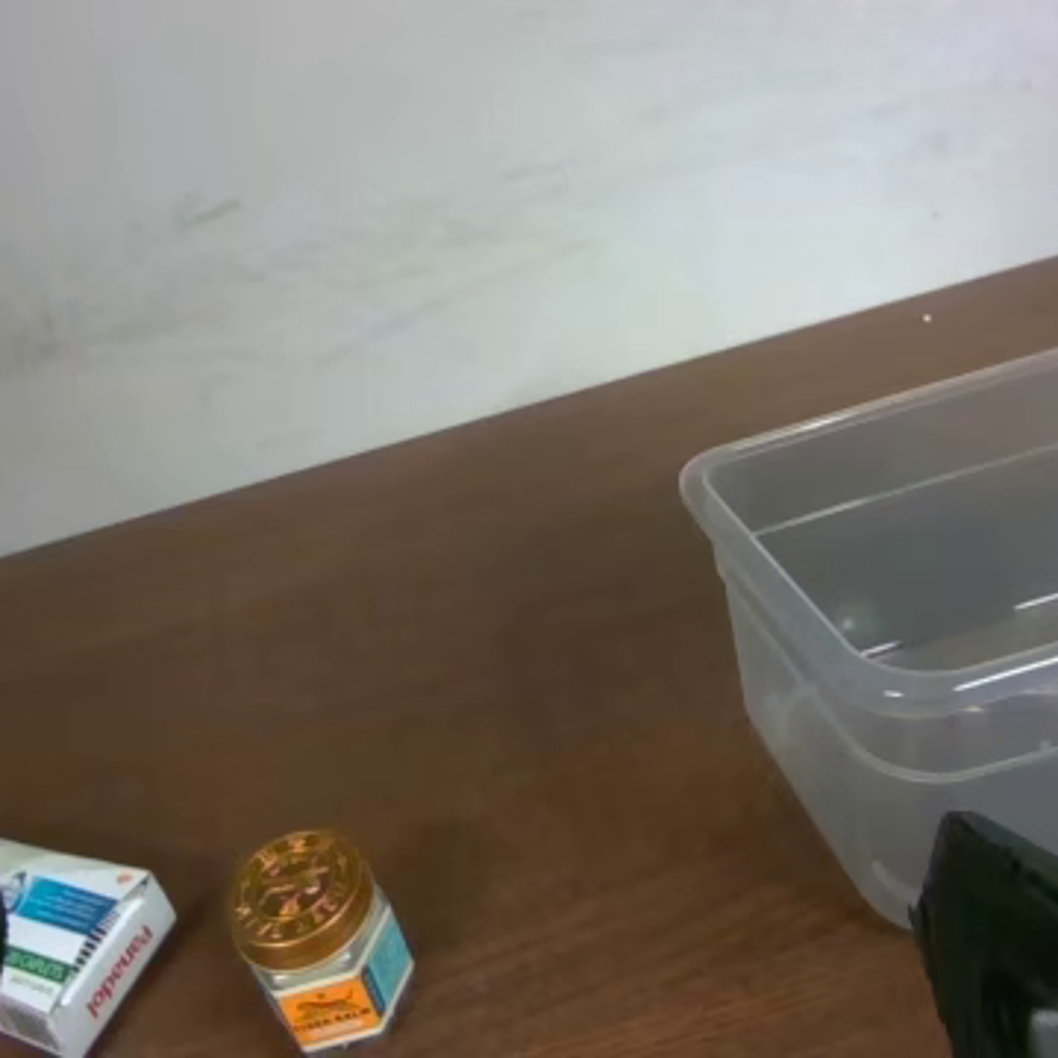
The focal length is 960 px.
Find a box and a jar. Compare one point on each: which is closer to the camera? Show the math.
Box: pixel (92, 912), depth ≈ 29.9 cm
Jar: pixel (321, 941), depth ≈ 25.0 cm
Compare the depths: 25.0 < 29.9
Closer to the camera: jar
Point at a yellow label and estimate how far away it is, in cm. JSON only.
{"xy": [333, 1012], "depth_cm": 26.2}
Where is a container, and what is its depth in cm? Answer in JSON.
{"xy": [1018, 589], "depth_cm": 35.1}
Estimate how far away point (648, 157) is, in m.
0.578
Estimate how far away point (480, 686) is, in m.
0.400
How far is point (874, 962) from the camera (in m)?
0.261
